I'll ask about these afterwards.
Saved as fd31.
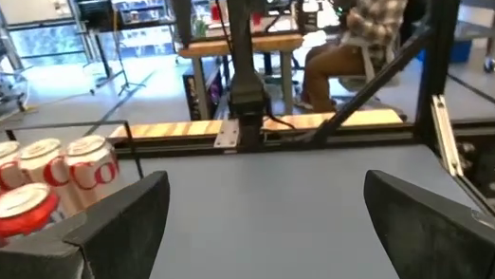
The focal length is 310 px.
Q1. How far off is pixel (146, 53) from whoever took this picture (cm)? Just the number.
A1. 434.0

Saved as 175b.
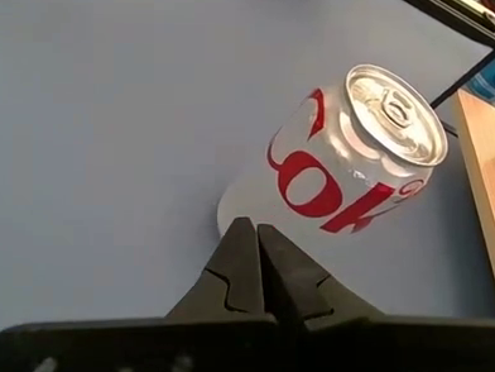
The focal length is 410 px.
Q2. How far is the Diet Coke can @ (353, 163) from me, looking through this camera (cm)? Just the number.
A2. 17.1

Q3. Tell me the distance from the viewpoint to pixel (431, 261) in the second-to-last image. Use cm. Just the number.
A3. 7.7

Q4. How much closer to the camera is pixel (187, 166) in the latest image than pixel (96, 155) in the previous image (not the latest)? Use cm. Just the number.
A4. 15.0

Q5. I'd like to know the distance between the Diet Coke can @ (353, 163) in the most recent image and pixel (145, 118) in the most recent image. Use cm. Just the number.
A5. 15.4

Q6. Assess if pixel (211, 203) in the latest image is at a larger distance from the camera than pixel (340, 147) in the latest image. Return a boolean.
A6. true

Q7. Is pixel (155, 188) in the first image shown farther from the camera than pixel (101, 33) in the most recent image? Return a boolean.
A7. false

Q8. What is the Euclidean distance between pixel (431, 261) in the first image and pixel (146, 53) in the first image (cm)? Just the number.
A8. 469.3

